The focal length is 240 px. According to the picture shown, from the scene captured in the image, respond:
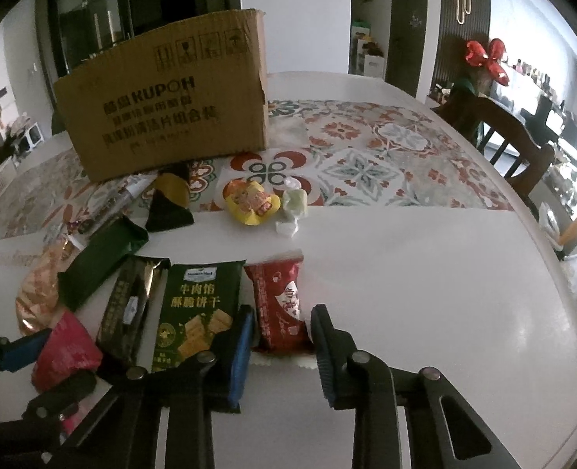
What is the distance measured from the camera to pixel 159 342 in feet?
0.35

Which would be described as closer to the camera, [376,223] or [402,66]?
[376,223]

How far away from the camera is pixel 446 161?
0.25 m

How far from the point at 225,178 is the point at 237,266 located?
10.7 centimetres

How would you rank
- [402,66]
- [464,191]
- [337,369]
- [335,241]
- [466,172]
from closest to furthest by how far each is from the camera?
[337,369], [335,241], [464,191], [466,172], [402,66]

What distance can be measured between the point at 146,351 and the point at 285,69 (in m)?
1.47

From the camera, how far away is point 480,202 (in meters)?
0.20

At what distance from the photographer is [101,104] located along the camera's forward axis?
159 mm

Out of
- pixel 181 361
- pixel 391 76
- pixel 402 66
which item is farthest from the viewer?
pixel 391 76

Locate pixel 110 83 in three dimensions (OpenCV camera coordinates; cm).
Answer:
(-16.6, -14.6, 14.6)

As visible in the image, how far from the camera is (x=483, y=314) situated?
120mm

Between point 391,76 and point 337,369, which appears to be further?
point 391,76

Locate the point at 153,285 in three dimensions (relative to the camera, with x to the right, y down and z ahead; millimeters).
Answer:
(-85, 31, 133)

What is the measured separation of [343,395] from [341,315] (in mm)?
67

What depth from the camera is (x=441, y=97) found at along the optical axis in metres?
1.62

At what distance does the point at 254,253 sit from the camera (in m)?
0.16

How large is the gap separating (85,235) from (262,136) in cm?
19.4

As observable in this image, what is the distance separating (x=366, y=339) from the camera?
0.12 m

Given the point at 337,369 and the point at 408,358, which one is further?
the point at 408,358

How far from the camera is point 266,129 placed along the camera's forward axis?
0.23m

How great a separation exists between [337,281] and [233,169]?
0.15 m

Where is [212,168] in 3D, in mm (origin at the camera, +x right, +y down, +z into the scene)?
(-77, -68, 229)

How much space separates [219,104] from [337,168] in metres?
0.13
